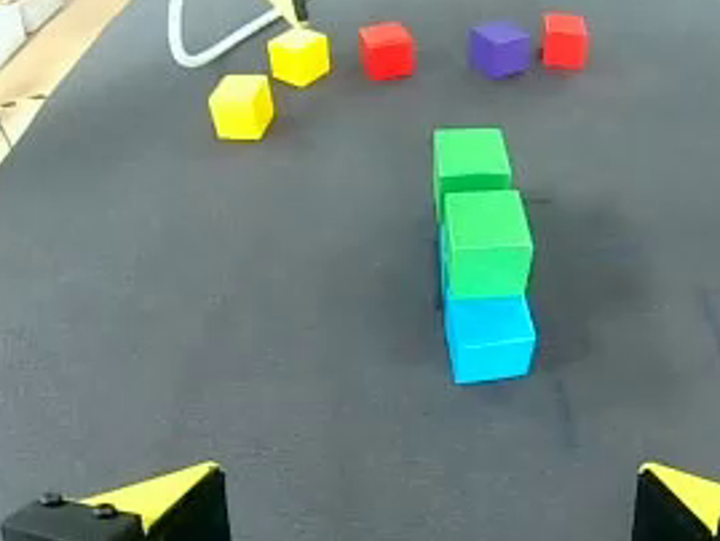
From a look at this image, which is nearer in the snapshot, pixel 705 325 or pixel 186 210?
pixel 705 325

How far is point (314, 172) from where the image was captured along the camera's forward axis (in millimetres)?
322

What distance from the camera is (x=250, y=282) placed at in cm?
27.5

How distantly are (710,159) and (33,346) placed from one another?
1.337 feet

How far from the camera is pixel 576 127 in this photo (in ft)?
1.074

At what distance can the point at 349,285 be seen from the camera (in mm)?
266

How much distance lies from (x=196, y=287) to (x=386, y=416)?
0.389 ft

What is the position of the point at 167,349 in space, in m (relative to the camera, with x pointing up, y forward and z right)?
(-0.036, 0.255, -0.092)

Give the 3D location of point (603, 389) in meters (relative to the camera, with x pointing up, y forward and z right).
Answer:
(-0.050, 0.214, 0.099)

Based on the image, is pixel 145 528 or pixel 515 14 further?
pixel 515 14

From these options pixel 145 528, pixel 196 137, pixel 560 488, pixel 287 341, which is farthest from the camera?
pixel 196 137

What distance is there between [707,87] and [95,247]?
0.432 meters

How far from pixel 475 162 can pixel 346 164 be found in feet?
0.371

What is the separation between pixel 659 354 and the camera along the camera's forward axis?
0.723ft

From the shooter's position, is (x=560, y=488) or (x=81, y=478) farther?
(x=81, y=478)

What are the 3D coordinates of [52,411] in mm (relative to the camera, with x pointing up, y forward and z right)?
(-66, 239, -151)

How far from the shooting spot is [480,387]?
0.224 m

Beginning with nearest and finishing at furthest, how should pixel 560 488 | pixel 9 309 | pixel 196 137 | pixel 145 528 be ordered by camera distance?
pixel 145 528 → pixel 560 488 → pixel 9 309 → pixel 196 137

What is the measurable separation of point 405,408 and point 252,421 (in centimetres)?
6.3

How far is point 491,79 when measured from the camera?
373 millimetres

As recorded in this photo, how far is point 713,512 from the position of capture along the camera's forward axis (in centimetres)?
6.4

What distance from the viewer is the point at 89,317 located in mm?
273

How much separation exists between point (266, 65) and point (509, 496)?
35.3cm
